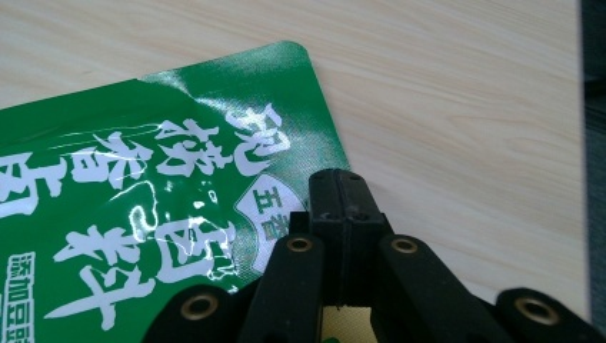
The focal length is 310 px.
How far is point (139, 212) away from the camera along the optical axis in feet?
0.34

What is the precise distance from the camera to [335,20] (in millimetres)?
160

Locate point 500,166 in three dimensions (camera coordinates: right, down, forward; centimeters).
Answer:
(8.4, -0.2, 13.0)

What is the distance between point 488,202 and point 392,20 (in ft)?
0.34

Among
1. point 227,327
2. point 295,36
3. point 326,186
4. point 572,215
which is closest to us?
point 227,327

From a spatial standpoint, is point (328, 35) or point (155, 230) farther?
point (328, 35)

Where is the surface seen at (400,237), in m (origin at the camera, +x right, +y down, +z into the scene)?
(0.022, 0.015, 0.070)

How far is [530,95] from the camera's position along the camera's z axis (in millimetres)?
148

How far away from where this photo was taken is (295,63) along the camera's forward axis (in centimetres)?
12.9

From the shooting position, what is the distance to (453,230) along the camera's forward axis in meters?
0.12

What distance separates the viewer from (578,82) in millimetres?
153

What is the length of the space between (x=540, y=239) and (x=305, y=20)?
0.14m

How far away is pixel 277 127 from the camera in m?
0.12

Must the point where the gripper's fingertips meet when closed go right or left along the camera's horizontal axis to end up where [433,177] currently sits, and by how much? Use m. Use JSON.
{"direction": "right", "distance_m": 0.044}

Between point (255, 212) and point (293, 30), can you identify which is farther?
point (293, 30)

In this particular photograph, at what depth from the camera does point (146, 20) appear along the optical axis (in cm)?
15.1

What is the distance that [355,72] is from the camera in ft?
0.48

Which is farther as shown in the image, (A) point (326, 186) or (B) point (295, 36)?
(B) point (295, 36)

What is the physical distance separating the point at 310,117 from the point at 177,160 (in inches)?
2.04

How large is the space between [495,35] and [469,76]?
36 millimetres

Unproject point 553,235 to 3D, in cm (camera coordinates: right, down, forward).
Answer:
(9.7, 2.5, 11.9)

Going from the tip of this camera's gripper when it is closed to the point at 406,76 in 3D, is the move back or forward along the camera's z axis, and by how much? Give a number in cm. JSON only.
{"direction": "forward", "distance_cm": 3.4}

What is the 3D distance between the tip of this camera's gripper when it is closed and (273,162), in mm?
22

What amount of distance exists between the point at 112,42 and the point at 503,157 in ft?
0.60

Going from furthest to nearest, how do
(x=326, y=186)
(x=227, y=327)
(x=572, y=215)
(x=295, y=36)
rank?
(x=295, y=36) → (x=572, y=215) → (x=326, y=186) → (x=227, y=327)

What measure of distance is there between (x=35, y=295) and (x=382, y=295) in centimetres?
10.1

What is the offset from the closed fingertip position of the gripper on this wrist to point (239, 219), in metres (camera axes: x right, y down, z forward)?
(-0.030, 0.010, -0.007)
